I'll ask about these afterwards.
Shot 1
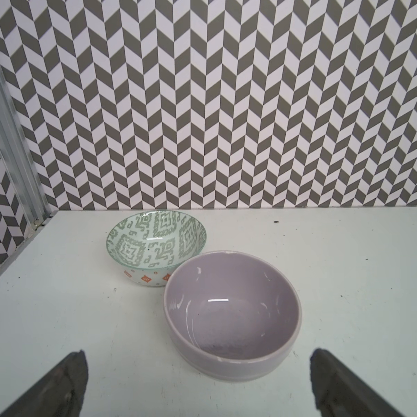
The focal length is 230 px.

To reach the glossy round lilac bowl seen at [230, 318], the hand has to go right.
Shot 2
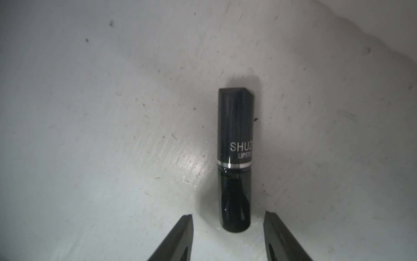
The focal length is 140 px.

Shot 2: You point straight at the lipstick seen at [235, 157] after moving 0.5 centimeters to the right and 4.1 centimeters up.
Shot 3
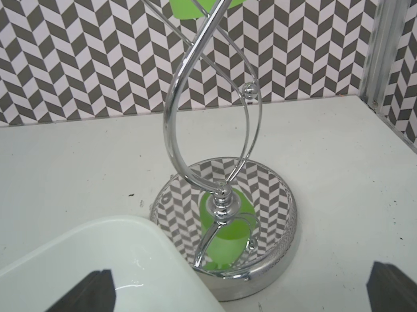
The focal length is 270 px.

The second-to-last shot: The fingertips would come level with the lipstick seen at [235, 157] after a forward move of 0.7 centimeters.
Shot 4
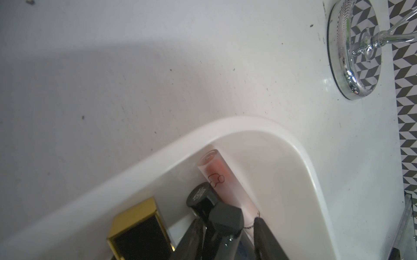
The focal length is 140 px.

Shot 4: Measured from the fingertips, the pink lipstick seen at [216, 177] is 2.6 centimeters away.
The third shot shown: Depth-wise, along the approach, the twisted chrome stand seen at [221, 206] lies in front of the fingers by 12.4 centimeters.
